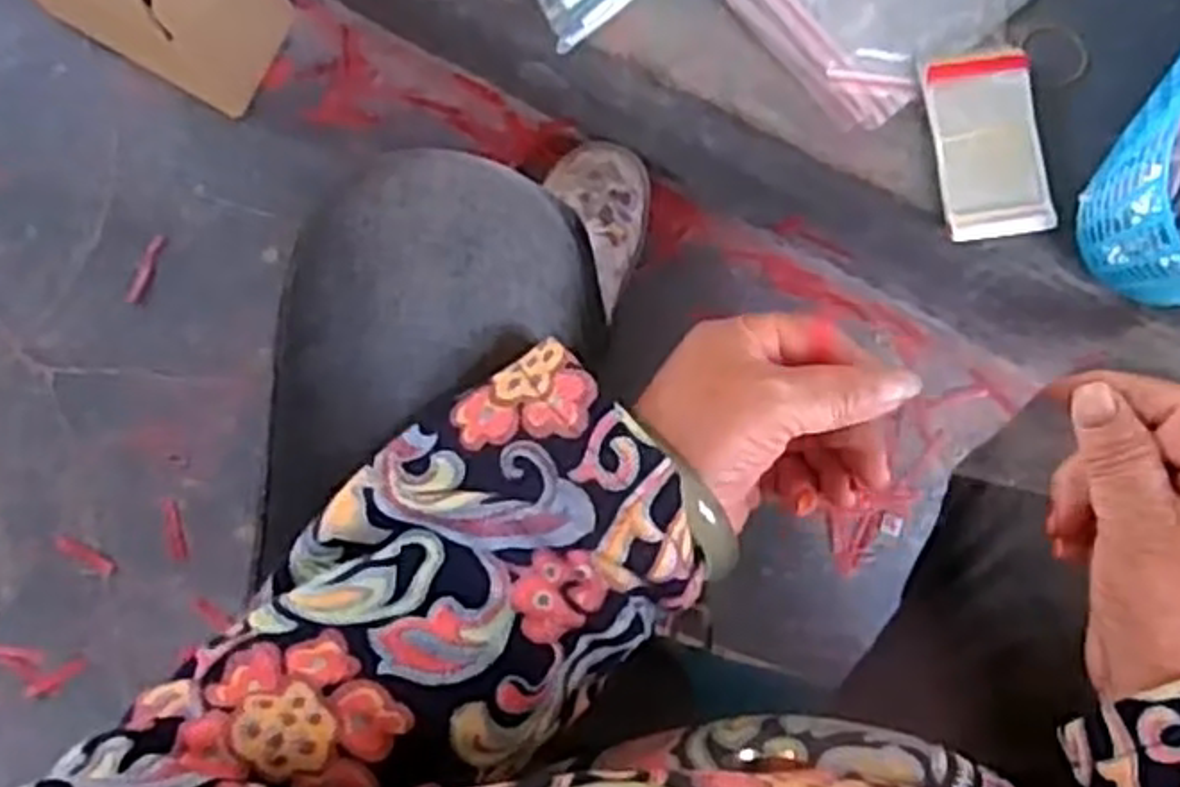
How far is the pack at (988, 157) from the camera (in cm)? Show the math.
Endpoints: (971, 54), (1004, 240)
Actual size ≈ 11.9 cm
Size in the image = √((1004 − 971)² + (240 − 54)²) = 189 px
Focal length ≈ 1070 px
Depth = focal length × actual size ÷ size in the image = 1070 × 11.9 ÷ 189 = 67.4 cm
